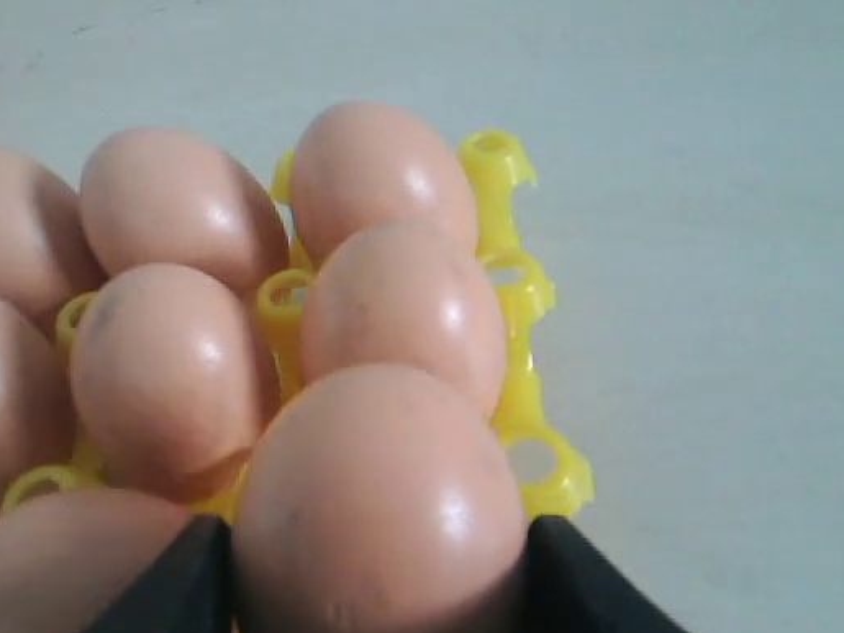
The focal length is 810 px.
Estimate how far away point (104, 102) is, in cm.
32.1
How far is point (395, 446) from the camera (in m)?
0.101
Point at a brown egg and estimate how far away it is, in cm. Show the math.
Pixel: (379, 478)
Edges: (233, 555), (521, 574)
Size in the image = √((521 - 233)² + (574 - 555)²) = 289 px
True size ≈ 3.7 cm
Distance = focal length × true size / size in the image = 810 × 3.7 / 289 = 10.4 cm
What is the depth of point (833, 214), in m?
0.229
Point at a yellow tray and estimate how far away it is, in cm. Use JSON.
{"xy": [521, 404], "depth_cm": 16.3}
